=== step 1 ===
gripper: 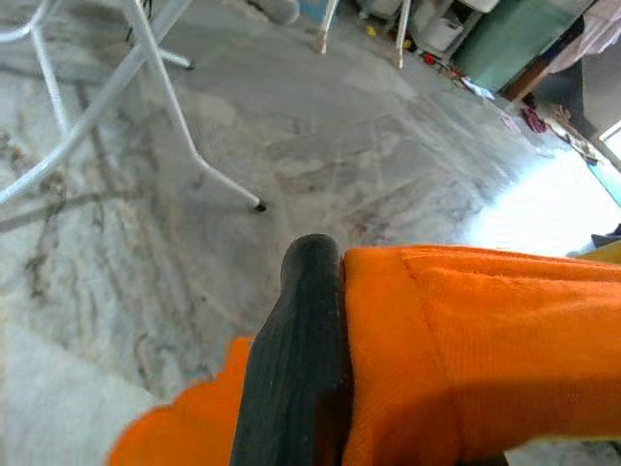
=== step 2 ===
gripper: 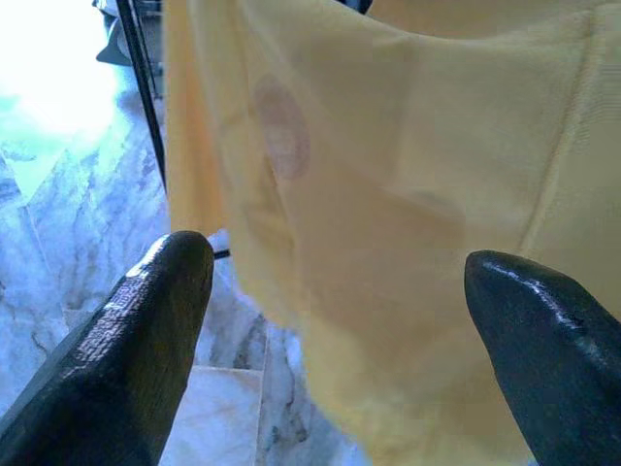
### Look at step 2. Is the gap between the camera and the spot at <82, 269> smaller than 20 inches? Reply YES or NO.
NO

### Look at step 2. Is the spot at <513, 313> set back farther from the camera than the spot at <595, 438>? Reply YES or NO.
YES

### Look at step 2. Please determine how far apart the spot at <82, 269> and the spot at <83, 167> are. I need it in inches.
13.2

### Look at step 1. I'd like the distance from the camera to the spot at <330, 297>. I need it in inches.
2.6

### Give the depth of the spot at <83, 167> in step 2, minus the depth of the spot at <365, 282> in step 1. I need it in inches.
38.7

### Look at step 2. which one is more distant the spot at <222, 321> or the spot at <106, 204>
spot at <106, 204>

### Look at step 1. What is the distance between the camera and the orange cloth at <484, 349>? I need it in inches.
2.4

